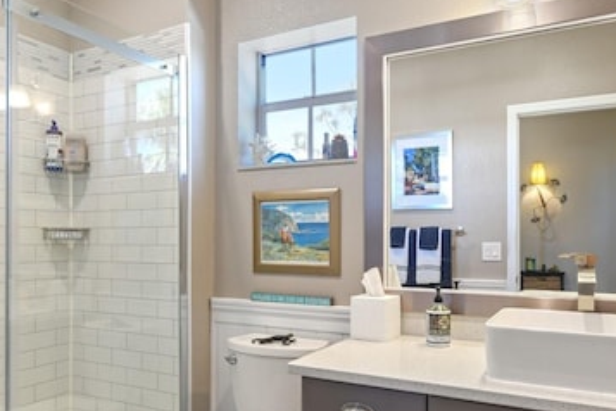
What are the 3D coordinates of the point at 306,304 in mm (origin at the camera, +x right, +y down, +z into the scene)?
(2, 436, 1993)

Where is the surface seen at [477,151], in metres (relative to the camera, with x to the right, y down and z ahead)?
(0.64, -0.20, 1.70)

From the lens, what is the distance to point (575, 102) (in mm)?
1539

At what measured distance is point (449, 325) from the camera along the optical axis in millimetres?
1584

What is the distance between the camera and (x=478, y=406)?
1105 millimetres

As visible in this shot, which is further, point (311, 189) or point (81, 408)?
point (81, 408)

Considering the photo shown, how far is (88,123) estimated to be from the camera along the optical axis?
8.45ft

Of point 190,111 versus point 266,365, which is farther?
point 190,111

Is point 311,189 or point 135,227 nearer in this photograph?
point 311,189

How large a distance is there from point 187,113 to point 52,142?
71 centimetres

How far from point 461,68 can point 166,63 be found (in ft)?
4.63

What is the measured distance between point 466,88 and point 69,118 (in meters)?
1.97

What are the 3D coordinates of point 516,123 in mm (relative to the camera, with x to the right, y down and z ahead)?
(759, -292, 1631)

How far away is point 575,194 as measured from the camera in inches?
59.3

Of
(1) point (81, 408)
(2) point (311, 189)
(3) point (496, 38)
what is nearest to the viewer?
(3) point (496, 38)

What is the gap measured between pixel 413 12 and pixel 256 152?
3.03ft

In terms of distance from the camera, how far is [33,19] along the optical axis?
218 centimetres

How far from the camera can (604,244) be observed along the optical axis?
1446mm

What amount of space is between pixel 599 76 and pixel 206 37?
5.69 ft

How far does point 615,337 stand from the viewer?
40.0 inches

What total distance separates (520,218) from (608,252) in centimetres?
30

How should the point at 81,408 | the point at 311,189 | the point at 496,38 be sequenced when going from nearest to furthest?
the point at 496,38 → the point at 311,189 → the point at 81,408

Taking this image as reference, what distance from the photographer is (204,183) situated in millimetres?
2322
